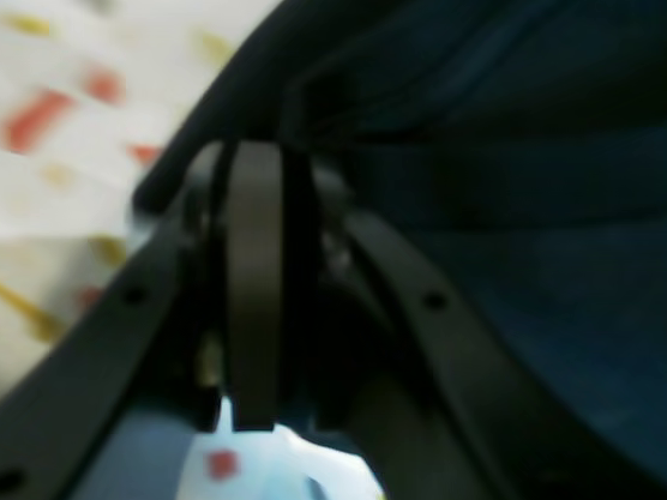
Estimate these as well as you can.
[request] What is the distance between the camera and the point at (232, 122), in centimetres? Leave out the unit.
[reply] 15.4
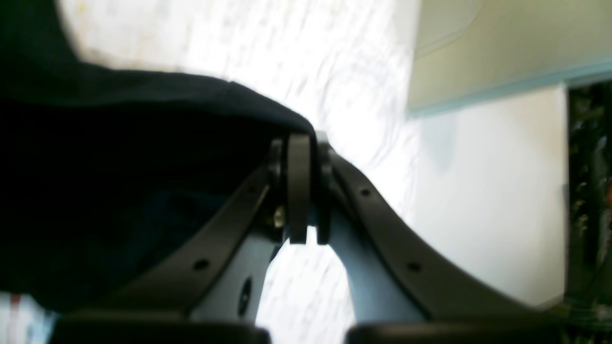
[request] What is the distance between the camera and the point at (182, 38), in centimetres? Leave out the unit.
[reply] 24.0
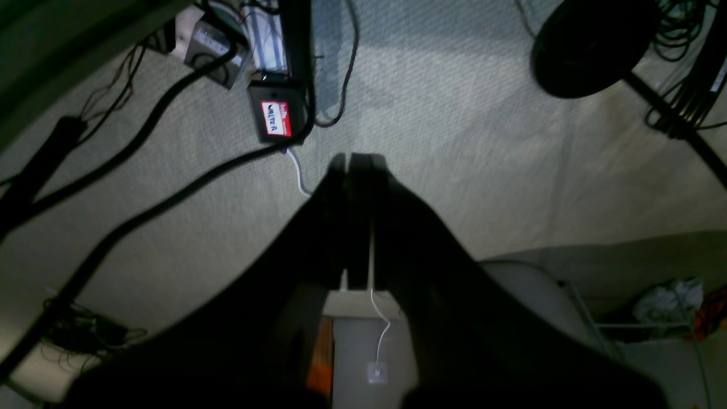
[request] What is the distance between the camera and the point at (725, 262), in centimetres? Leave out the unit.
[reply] 109.6
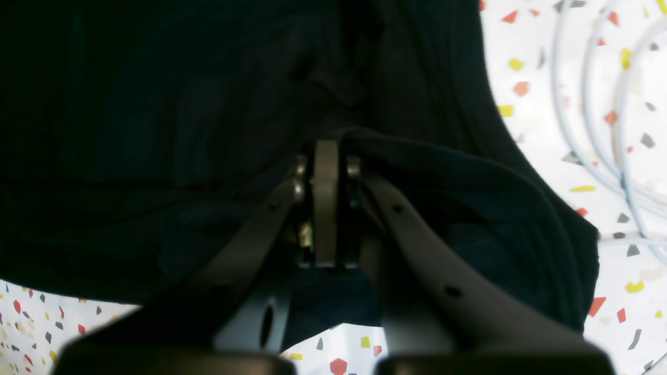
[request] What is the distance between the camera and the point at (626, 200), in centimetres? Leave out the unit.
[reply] 16.7
